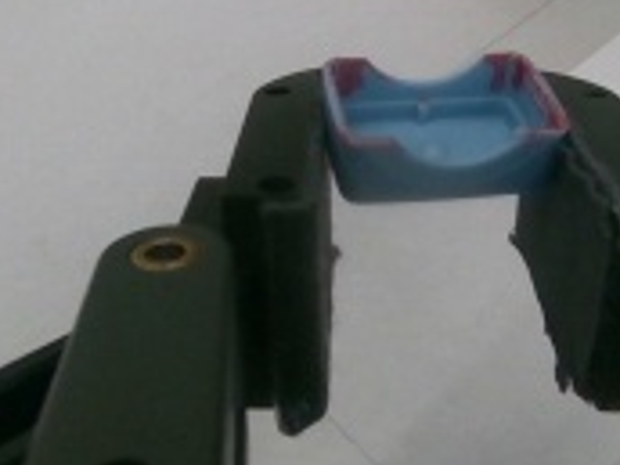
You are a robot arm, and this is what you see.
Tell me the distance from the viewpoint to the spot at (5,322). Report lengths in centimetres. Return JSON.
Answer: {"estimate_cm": 17.2}
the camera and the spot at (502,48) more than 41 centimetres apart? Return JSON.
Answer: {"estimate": false}
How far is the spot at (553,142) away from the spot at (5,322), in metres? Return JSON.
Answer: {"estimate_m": 0.128}
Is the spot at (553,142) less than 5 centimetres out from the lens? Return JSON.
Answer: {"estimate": false}
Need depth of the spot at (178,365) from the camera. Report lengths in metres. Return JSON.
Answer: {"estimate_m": 0.064}
